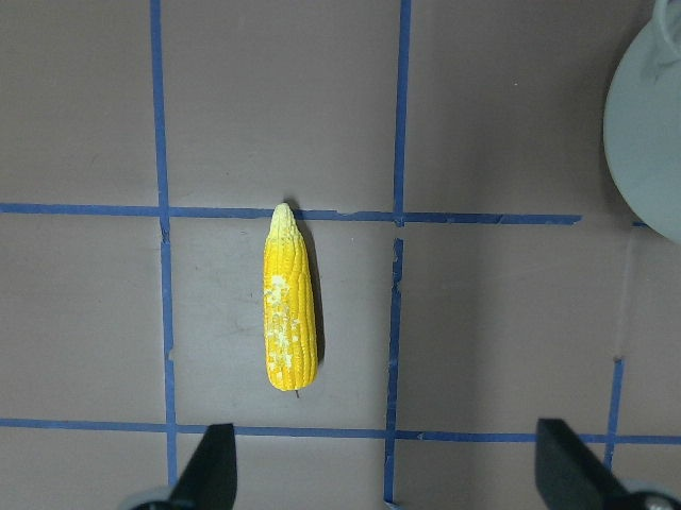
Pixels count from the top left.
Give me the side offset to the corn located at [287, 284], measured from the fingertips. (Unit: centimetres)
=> My estimate is 6.8 centimetres to the left.
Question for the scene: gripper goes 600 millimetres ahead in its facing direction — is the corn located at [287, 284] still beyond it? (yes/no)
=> No.
